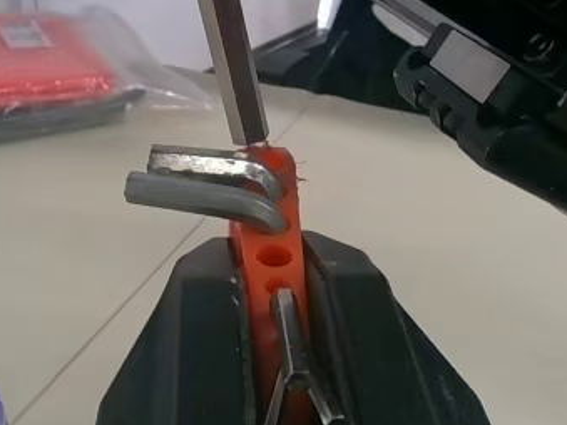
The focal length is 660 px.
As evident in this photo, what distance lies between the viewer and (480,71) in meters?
0.107

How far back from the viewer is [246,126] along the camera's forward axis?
0.313ft

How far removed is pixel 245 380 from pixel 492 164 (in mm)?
60

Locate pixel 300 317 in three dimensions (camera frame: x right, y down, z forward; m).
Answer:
(0.002, 0.012, 0.077)

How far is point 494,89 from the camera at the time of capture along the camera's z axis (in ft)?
0.342

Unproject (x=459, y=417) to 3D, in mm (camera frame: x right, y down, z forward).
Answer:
(17, 20, 66)

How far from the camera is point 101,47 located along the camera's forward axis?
641 millimetres

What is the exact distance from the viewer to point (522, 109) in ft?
0.338

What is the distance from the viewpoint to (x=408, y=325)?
74mm

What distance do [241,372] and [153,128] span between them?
0.573m

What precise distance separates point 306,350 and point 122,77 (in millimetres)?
572

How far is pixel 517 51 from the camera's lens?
0.092 m

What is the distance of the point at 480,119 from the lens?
10.8cm

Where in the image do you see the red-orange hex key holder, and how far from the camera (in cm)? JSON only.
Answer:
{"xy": [273, 302], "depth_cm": 7.8}
